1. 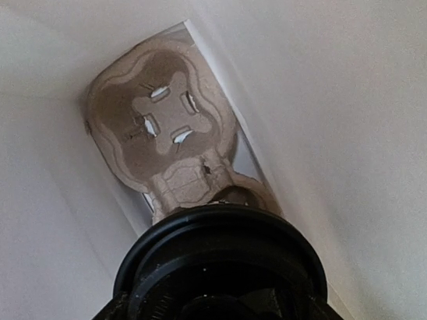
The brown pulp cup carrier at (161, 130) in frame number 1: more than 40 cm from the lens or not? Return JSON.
{"value": false}
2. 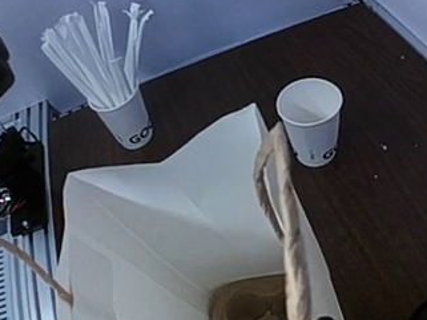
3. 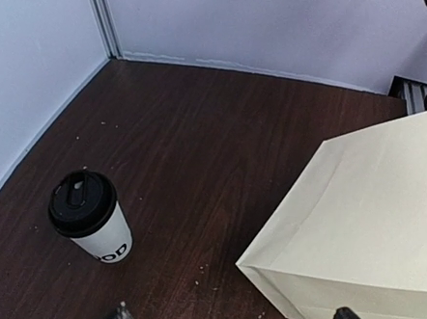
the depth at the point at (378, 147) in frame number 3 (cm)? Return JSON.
{"value_cm": 29.6}
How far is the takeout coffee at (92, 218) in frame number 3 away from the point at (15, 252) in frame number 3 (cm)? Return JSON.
{"value_cm": 23.3}
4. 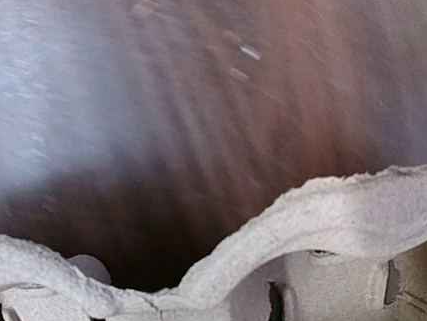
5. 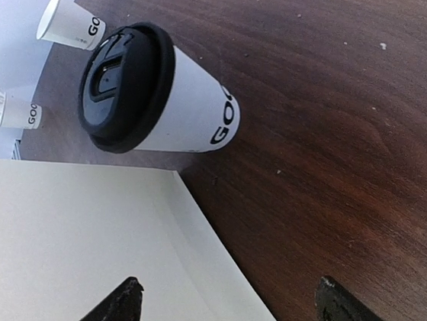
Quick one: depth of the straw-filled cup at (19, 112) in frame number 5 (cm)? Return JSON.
{"value_cm": 50.5}
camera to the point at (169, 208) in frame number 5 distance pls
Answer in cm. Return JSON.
{"value_cm": 22.7}
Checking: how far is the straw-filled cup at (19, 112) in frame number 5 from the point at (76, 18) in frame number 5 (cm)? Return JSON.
{"value_cm": 31.2}
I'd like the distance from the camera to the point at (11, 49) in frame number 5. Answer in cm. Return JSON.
{"value_cm": 55.5}
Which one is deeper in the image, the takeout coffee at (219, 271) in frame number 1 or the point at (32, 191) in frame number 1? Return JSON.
{"value": "point at (32, 191) in frame number 1"}
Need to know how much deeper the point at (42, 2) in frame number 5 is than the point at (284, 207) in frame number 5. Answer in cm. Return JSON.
{"value_cm": 34.6}
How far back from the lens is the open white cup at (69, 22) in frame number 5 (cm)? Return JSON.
{"value_cm": 34.4}
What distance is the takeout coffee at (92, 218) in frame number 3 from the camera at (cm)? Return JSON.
{"value_cm": 33.4}
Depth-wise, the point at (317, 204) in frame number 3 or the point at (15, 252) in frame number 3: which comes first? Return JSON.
{"value": "point at (317, 204) in frame number 3"}
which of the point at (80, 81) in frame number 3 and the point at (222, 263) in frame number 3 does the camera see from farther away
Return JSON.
{"value": "point at (80, 81) in frame number 3"}
